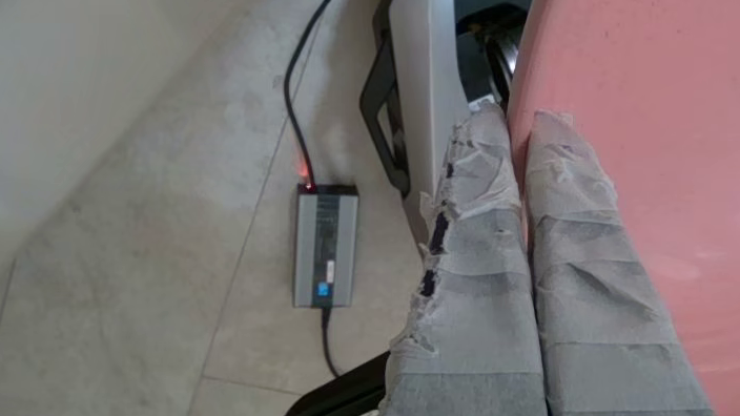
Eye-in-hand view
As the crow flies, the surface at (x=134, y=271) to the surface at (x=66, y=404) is 11.1 inches.
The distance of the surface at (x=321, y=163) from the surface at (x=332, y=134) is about 2.1 inches.
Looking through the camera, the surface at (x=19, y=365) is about 48.5 inches away.
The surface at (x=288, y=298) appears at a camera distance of 49.4 inches.
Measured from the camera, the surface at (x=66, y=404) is 50.1 inches away.
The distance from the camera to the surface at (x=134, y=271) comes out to 47.1 inches.
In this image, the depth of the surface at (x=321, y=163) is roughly 45.9 inches.
